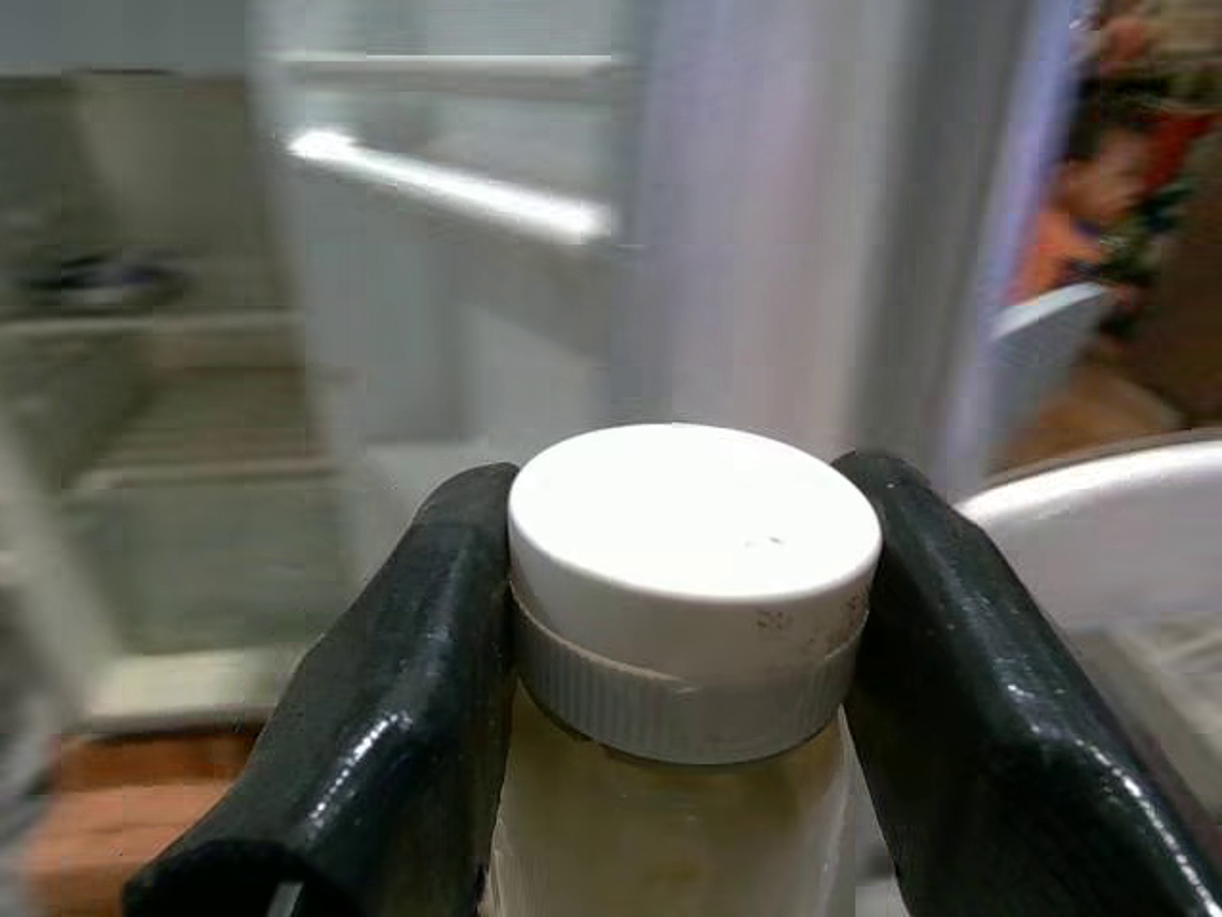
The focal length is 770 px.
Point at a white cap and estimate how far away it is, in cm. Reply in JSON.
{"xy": [694, 562], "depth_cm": 6.7}
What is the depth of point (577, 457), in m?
0.087
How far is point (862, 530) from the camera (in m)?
0.073
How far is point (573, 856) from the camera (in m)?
0.080
